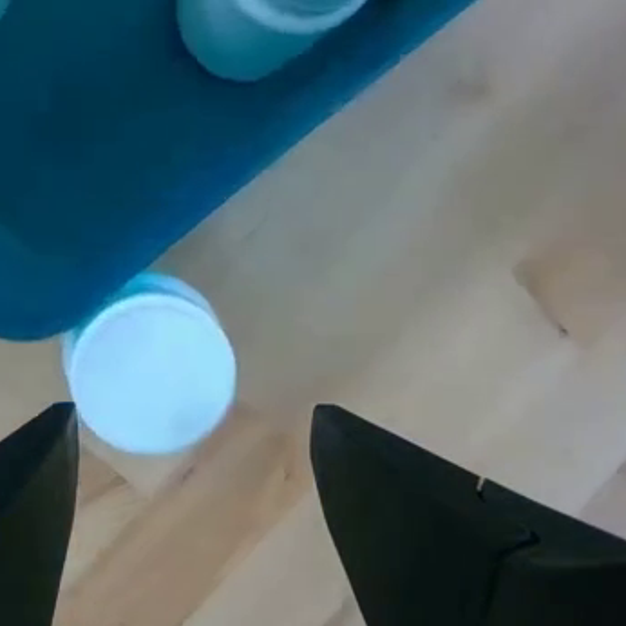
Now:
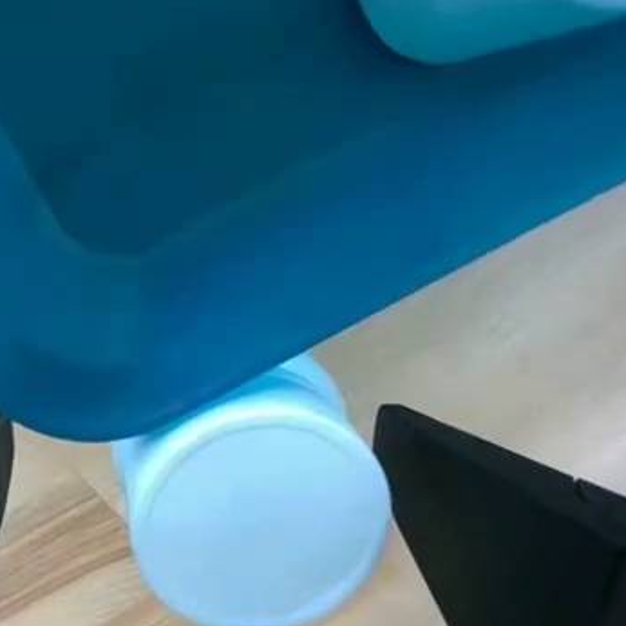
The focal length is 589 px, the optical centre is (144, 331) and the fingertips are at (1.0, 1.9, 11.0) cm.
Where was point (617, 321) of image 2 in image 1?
[434, 236]
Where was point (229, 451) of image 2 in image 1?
[123, 328]
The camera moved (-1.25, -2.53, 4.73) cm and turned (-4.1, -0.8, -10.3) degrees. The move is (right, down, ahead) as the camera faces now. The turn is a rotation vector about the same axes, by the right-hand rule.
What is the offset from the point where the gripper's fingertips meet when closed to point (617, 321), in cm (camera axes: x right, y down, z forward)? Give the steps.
Match in image 1: (434, 236)
Lens distortion: small
Without the rotation = (434, 236) rotated by (4.1, 0.8, 10.3) degrees = (464, 247)
Shift in x = 464 - 617 = -153 px
Pixels from centre = 464 - 144 = 320 px
Depth = (focal length · move right - pixels from centre · move ahead) / shift = (589 · (-1.25) - 320 · 4.73) / (-153) = (-736.25 - 1513.6) / (-153) = -2249.85 / (-153) = 14.7 cm
Right of the camera ≈ 12.0 cm
Down from the camera ≈ -0.3 cm
From the fingertips = (right, down, depth) - fingertips = (12.0, -0.3, 14.7) - (1.0, 1.9, 11.0) = (11.0, -2.2, 3.7) cm
Between the fingers? no
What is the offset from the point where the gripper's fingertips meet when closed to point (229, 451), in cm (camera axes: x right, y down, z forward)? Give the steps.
Match in image 1: (123, 328)
Lens distortion: small
Without the rotation = (123, 328) rotated by (4.1, 0.8, 10.3) degrees = (136, 283)
Shift in y = 283 - 451 = -168 px
Pixels from centre = 283 - 331 = -48 px
Depth = (focal length · move down - pixels from centre · move ahead) / shift = (589 · (-2.53) - (-48) · 4.73) / (-168) = (-1490.17 - (-227.04)) / (-168) = -1263.13 / (-168) = 7.5 cm
Right of the camera = (x - centre x) · depth / focal length = (229 - 144) · 7.5 / 589 = 1.1 cm
Down from the camera = (y - centre y) · depth / focal length = (451 - 331) · 7.5 / 589 = 1.5 cm
From the fingertips = (right, down, depth) - fingertips = (1.1, 1.5, 7.5) - (1.0, 1.9, 11.0) = (0.1, -0.4, -3.5) cm
Between the fingers? maybe
